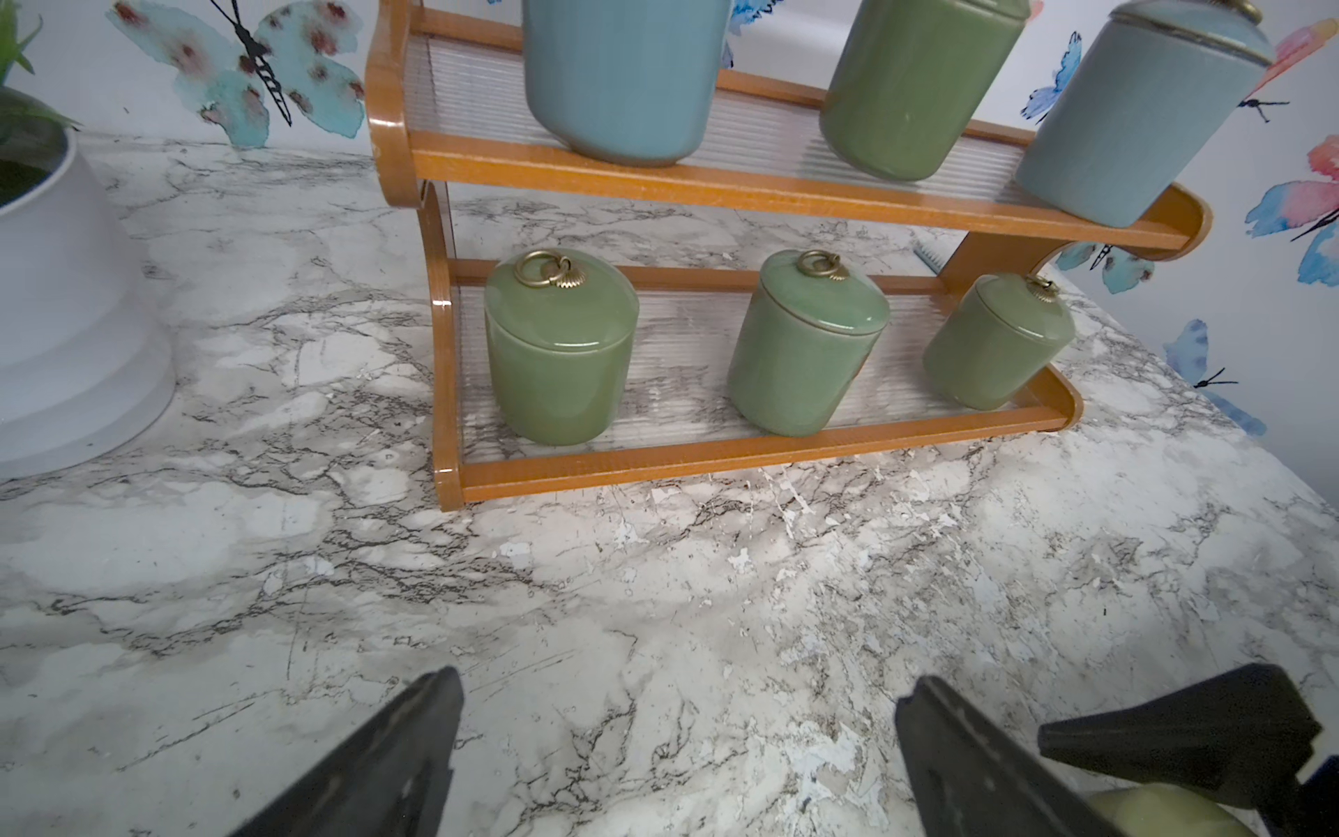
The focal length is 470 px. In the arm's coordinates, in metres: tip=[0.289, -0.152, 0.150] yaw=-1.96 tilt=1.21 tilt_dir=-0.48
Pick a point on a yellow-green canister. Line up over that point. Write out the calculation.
Yellow-green canister: pixel (816, 318)
Going straight down, the gripper lands at: (601, 785)
Gap right in the picture ≈ 0.085 m
Gap up in the picture ≈ 0.182 m
Picture right, in the arm's axes = (cos(yaw), sin(yaw)) = (cos(-1.96), sin(-1.96)) = (-0.379, -0.925)
Picture up, in the arm's axes = (-sin(yaw), cos(yaw)) = (0.925, -0.379)
Move = gap right × picture right + gap up × picture up = 0.085 × (-0.379, -0.925) + 0.182 × (0.925, -0.379) = (0.136, -0.148) m
Goal = tip + move = (0.289, -0.152) + (0.136, -0.148) = (0.425, -0.300) m
Distance to move = √(0.136² + (-0.148)²) = 0.201 m
Lined up to begin with (within 0.02 m)? 0.201 ≥ 0.02, so no
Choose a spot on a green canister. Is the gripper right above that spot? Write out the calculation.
Green canister: pixel (1006, 329)
Going straight down, the gripper lands at: (601, 785)
Gap right in the picture ≈ 0.247 m
Gap up in the picture ≈ 0.238 m
Picture right, in the arm's axes = (cos(yaw), sin(yaw)) = (cos(-1.96), sin(-1.96)) = (-0.379, -0.925)
Picture up, in the arm's axes = (-sin(yaw), cos(yaw)) = (0.925, -0.379)
Move = gap right × picture right + gap up × picture up = 0.247 × (-0.379, -0.925) + 0.238 × (0.925, -0.379) = (0.127, -0.319) m
Goal = tip + move = (0.289, -0.152) + (0.127, -0.319) = (0.416, -0.471) m
Distance to move = √(0.127² + (-0.319)²) = 0.343 m
Lined up (within 0.02 m)? 0.343 ≥ 0.02, so no
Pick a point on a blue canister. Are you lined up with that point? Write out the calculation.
Blue canister: pixel (1178, 59)
Going straight down, the gripper lands at: (601, 785)
Gap right in the picture ≈ 0.241 m
Gap up in the picture ≈ 0.262 m
Picture right, in the arm's axes = (cos(yaw), sin(yaw)) = (cos(-1.96), sin(-1.96)) = (-0.379, -0.925)
Picture up, in the arm's axes = (-sin(yaw), cos(yaw)) = (0.925, -0.379)
Move = gap right × picture right + gap up × picture up = 0.241 × (-0.379, -0.925) + 0.262 × (0.925, -0.379) = (0.151, -0.322) m
Goal = tip + move = (0.289, -0.152) + (0.151, -0.322) = (0.440, -0.474) m
Distance to move = √(0.151² + (-0.322)²) = 0.356 m
Lined up (within 0.02 m)? 0.356 ≥ 0.02, so no
